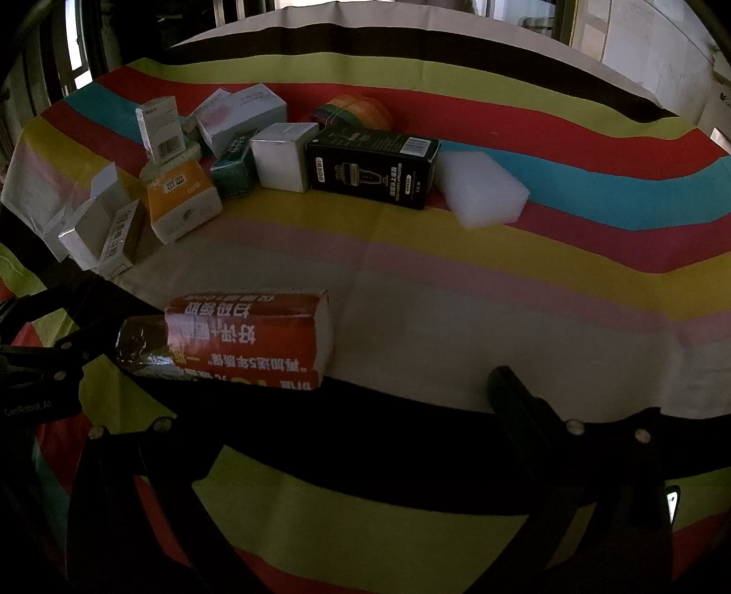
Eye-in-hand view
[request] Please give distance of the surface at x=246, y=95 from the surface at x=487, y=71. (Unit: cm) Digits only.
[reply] 25.1
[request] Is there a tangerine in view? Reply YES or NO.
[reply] NO
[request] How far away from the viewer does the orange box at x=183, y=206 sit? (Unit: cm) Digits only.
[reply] 15.0
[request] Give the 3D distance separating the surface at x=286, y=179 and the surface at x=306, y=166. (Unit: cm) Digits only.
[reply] 1.8
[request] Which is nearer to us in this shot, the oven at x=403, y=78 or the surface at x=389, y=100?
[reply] oven not found
